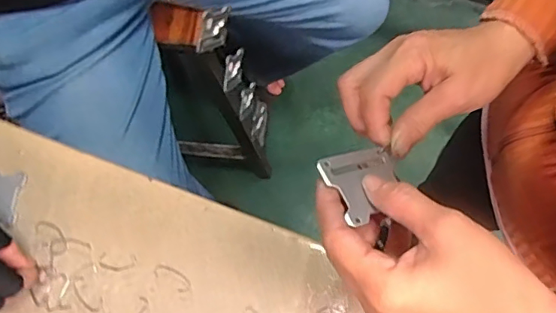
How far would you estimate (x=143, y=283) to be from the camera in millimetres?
475

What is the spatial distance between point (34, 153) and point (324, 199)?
1.191ft

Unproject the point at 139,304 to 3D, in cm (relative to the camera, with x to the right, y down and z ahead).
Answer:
(-11.9, 13.1, 47.0)

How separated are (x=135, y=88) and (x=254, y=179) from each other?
2.311 feet

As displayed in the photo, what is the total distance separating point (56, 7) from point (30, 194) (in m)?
0.234

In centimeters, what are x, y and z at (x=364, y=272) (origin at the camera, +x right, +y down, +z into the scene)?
(4.2, 5.6, 24.1)

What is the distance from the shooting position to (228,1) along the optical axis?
2.394 ft

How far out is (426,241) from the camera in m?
0.241

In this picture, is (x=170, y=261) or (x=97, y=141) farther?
(x=97, y=141)

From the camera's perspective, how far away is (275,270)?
0.463m

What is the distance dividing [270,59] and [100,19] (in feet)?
1.423

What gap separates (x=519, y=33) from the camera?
312 millimetres

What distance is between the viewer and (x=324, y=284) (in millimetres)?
451

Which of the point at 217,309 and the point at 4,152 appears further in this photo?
the point at 4,152

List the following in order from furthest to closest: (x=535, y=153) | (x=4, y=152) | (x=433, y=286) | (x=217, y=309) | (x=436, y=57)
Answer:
(x=4, y=152) > (x=217, y=309) > (x=535, y=153) > (x=436, y=57) > (x=433, y=286)

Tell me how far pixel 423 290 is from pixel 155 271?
30.9 centimetres

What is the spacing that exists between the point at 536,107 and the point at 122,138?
47.5cm

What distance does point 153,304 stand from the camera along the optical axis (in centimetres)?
46.9

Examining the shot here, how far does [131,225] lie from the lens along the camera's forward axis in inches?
19.54

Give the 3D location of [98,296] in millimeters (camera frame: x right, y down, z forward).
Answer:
(-155, 124, 477)

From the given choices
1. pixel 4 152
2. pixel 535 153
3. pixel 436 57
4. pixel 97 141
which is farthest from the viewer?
pixel 97 141

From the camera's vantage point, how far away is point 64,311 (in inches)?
18.76

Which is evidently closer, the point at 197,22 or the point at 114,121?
the point at 114,121
